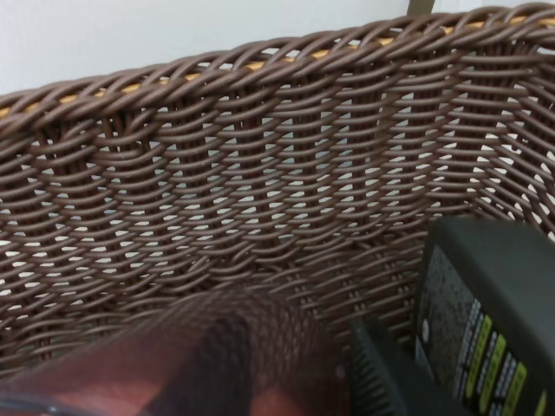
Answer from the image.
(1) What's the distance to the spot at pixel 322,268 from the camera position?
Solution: 23.7 centimeters
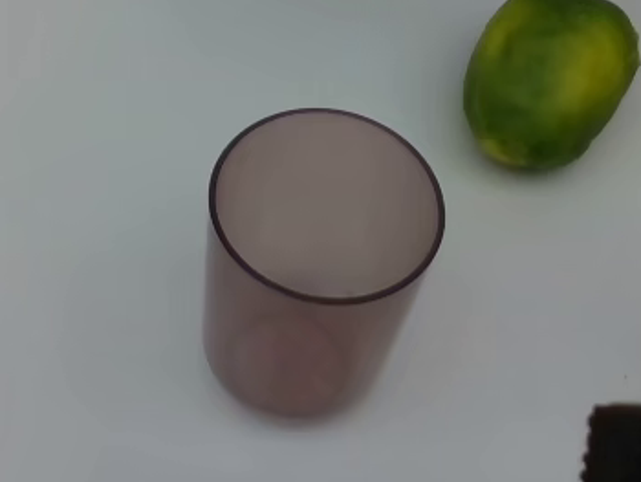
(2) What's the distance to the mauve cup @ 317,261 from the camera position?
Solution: 38.9 centimeters
